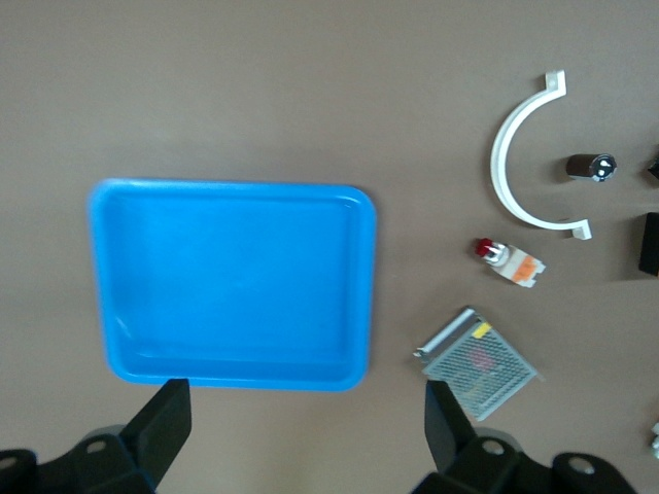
- lateral offset of the blue tray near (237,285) from the gripper fingers, in centimetres?
= 11.2 to the left
- how far till the fingertips are even with the blue tray
Give it in centimetres.
= 34.7
